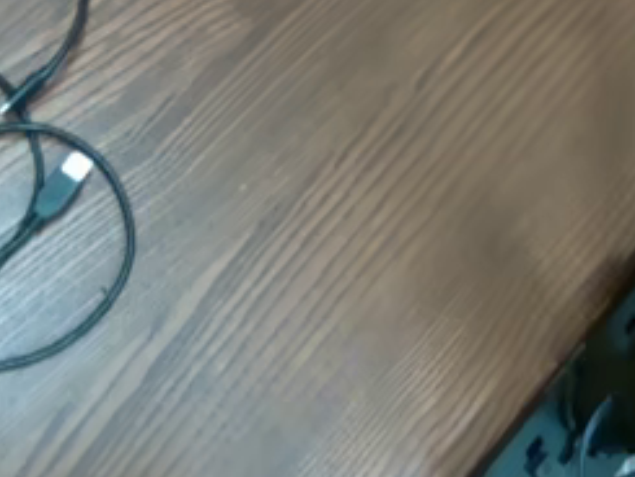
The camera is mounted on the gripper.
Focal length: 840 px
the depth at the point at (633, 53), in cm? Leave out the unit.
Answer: 62.5
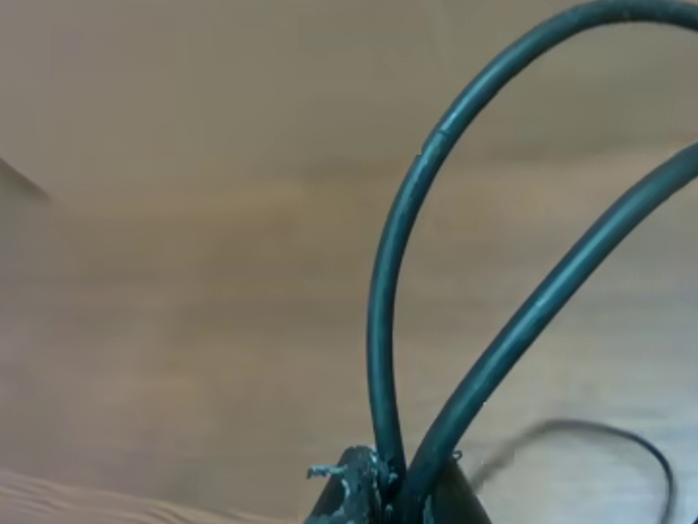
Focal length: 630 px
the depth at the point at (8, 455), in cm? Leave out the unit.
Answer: 72.6
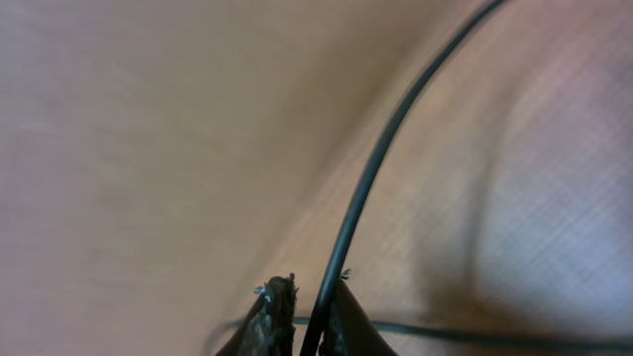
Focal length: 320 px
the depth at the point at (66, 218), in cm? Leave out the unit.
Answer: 14.8
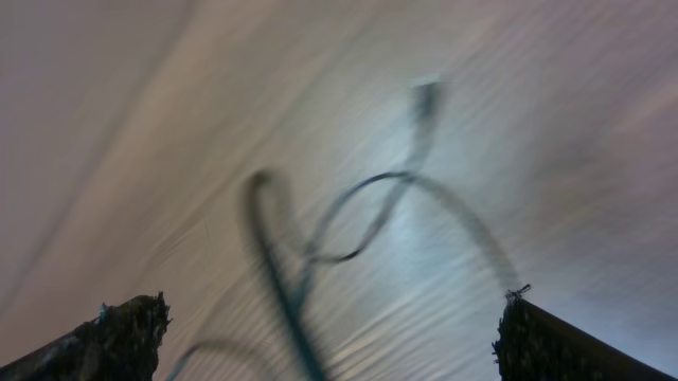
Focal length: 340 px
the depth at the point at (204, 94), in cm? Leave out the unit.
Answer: 37.8
